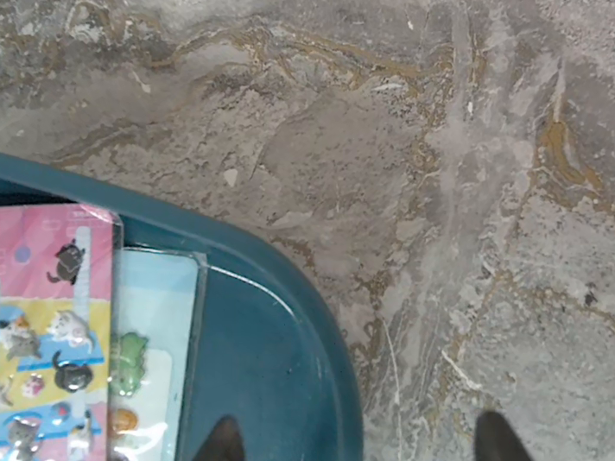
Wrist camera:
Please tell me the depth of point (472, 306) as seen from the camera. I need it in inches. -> around 8.3in
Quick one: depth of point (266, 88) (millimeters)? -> around 222mm
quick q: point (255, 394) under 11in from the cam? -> yes
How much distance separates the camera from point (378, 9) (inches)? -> around 8.5in
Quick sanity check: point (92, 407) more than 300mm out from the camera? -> no
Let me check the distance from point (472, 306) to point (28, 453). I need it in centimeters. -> around 15.4cm
